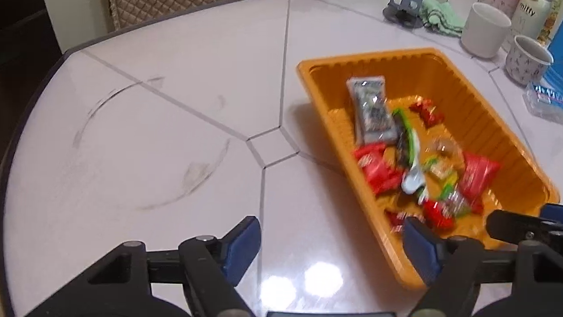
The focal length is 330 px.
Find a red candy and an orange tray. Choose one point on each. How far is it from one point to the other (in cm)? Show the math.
Red candy: at (383, 178), depth ≈ 34.0 cm
Orange tray: at (522, 188), depth ≈ 33.6 cm
Difference in the image plane ≈ 16.7 cm
Depth difference = 34.0 − 33.6 = 0.4 cm
Total distance = √(difference in the image plane² + depth difference²) = √(16.7² + 0.4²) = 16.7 cm
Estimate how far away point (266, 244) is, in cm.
30.2
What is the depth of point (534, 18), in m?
0.542
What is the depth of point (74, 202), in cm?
28.6
